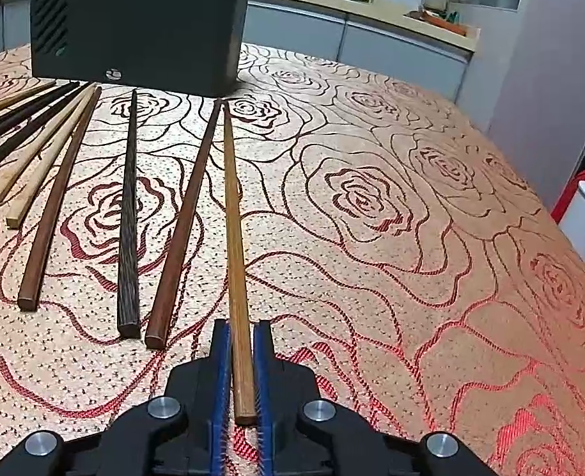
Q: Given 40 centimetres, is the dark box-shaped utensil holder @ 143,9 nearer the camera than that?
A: Yes
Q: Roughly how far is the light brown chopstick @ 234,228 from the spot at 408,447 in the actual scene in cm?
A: Approximately 13.3 centimetres
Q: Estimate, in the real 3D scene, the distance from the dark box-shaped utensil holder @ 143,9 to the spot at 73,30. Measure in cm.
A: Approximately 7.7 centimetres
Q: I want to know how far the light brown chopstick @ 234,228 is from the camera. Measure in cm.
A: Approximately 18.3 centimetres
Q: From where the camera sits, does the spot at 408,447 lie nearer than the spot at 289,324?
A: Yes
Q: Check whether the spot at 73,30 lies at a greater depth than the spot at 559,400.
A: Yes
